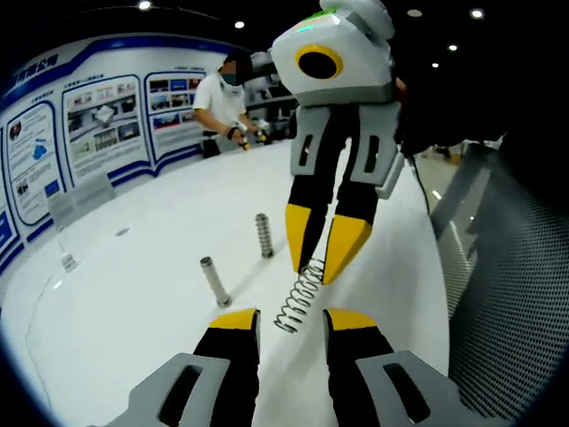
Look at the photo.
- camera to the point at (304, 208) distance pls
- 5.2 in.
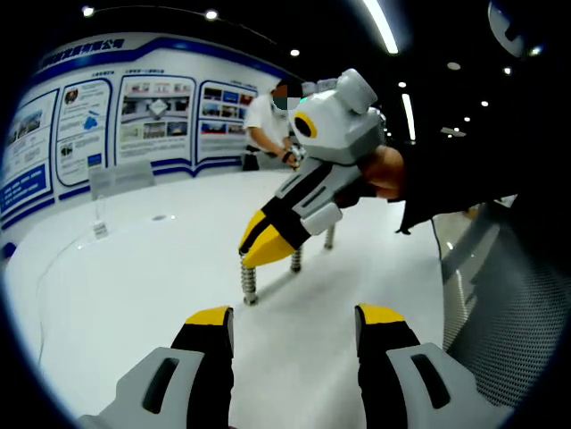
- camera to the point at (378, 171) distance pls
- 6.3 in.
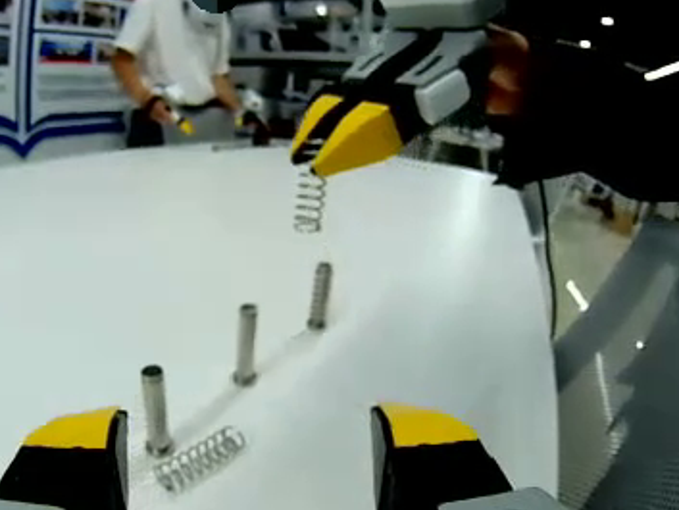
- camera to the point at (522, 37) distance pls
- 9.5 in.
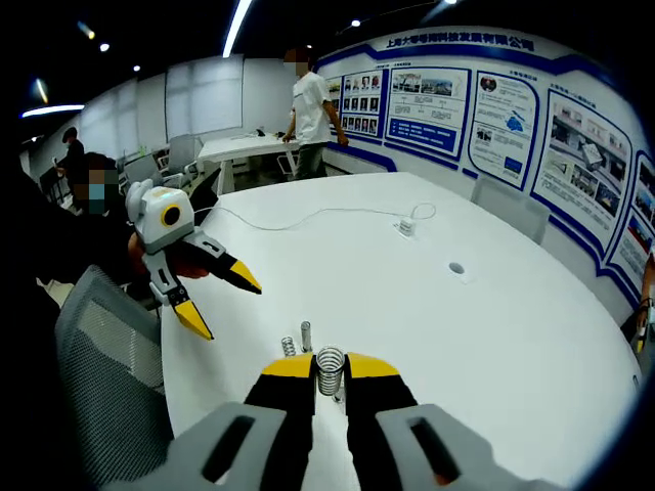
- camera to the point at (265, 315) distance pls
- 12.6 in.
